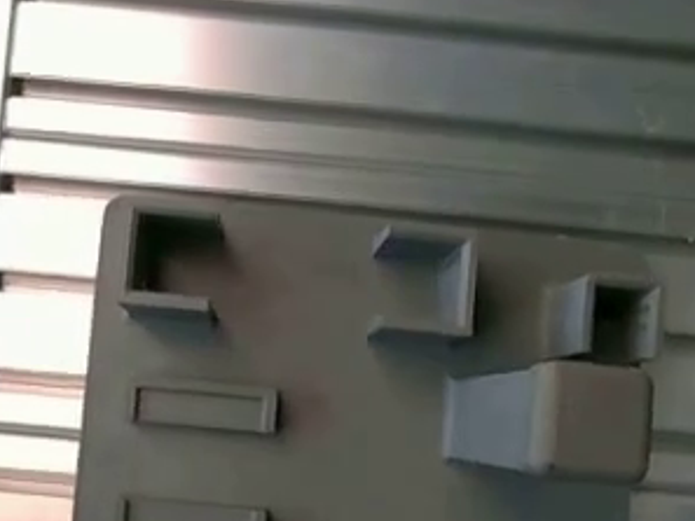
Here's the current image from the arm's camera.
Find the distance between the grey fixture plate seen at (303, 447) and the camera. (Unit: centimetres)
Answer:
Its depth is about 35.8 cm.
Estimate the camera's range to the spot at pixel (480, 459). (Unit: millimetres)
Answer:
Maybe 310 mm.
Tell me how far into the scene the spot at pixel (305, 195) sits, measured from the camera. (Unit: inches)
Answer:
Roughly 15.0 in from the viewpoint.
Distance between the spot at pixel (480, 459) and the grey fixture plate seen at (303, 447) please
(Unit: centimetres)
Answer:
roughly 7.9 cm
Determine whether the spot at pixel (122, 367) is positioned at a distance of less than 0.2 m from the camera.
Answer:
No
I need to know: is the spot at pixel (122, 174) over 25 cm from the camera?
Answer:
Yes
